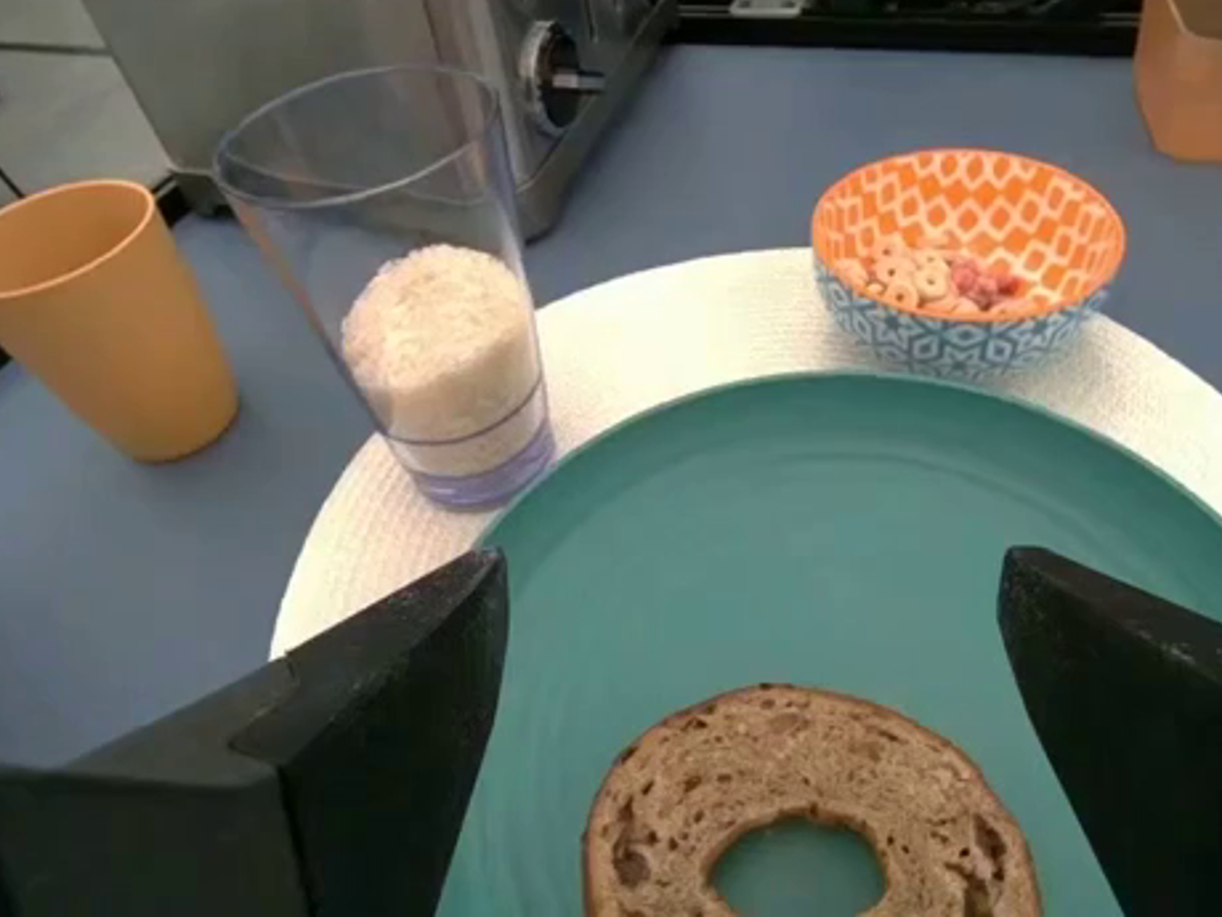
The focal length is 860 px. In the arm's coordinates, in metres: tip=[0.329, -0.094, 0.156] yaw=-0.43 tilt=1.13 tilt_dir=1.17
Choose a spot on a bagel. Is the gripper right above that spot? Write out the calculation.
Bagel: pixel (811, 798)
Where the gripper would land: below the image
Gap right in the image ≈ 0.018 m
Gap up in the image ≈ 0.029 m
Image right, in the arm's axes = (cos(yaw), sin(yaw)) = (cos(-0.43), sin(-0.43)) = (0.909, -0.417)
Image up, in the arm's axes = (-sin(yaw), cos(yaw)) = (0.417, 0.909)
Move = gap right · image right + gap up · image up = 0.018 · (0.909, -0.417) + 0.029 · (0.417, 0.909) = (0.028, 0.019) m
Target = tip + move = (0.329, -0.094) + (0.028, 0.019) = (0.357, -0.075) m
Distance to move = √(0.028² + 0.019²) = 0.034 m
Lined up (within 0.02 m)? 0.034 ≥ 0.02, so no
